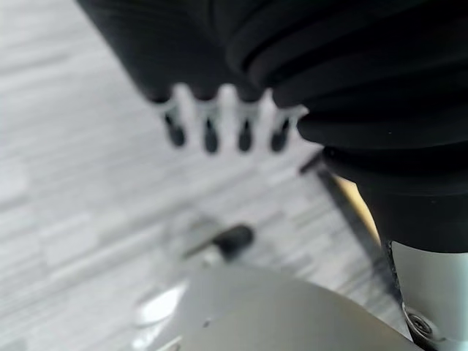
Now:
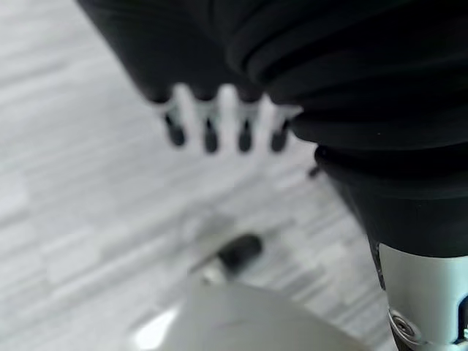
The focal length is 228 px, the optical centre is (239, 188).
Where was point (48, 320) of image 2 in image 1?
[45, 301]
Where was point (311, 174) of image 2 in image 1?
[302, 170]
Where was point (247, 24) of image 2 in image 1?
on the gripper
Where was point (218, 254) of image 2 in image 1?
[213, 241]
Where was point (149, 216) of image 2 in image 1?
[146, 205]
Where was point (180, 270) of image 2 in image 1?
[175, 256]
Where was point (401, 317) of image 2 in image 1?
moved
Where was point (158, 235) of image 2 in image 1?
[154, 223]
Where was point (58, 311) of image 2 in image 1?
[56, 292]
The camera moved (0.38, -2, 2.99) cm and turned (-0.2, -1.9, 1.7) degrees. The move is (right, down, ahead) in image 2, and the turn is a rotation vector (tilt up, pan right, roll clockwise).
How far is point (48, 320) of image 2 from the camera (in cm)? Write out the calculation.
Same point in image 1: (45, 301)
Lens distortion: small
With the camera's turn undone = (45, 301) rotated by (0.2, 1.9, -1.7) degrees = (61, 302)
Disparity in y = 302 − 320 = -18 px
Pixels from centre = 302 − 188 = 114 px
Depth = (focal length × move down − pixels from centre × move ahead) ÷ disparity = (228 × (-2) − 114 × 2.99) ÷ (-18) = (-456 − 340.86) ÷ (-18) = -796.86 ÷ (-18) = 44.3 cm
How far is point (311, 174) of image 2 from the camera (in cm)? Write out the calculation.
Same point in image 1: (302, 170)
Lens distortion: small
With the camera's turn undone = (302, 170) rotated by (0.2, 1.9, -1.7) degrees = (310, 167)
Disparity in y = 167 − 174 = -7 px, too small to triangulate
Estimated depth ≈ 60.0 cm
